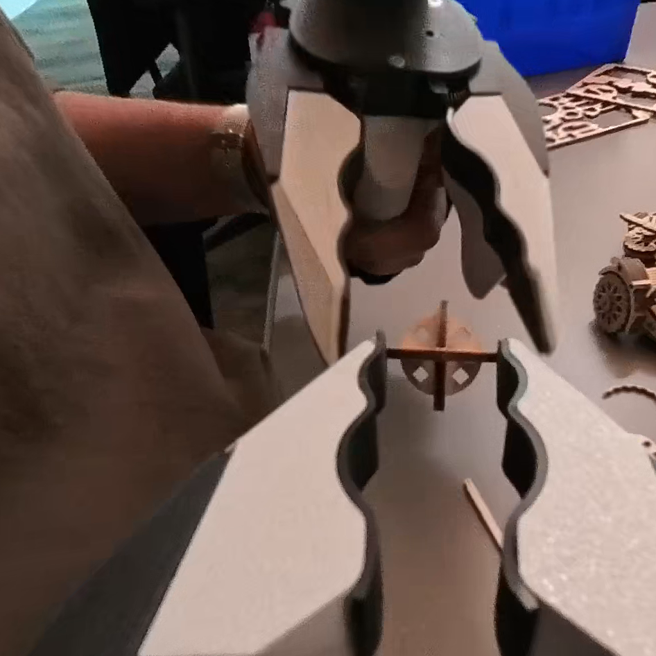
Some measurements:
Need the farther of the arch at (636, 390) and the point at (446, 235) from the camera.
Answer: The point at (446, 235).
Need the farther of the point at (165, 298) and the point at (8, 562) from the camera.
Answer: The point at (165, 298).
Need the farther of the point at (199, 76) and the point at (363, 355) from the camera.
Answer: The point at (199, 76).
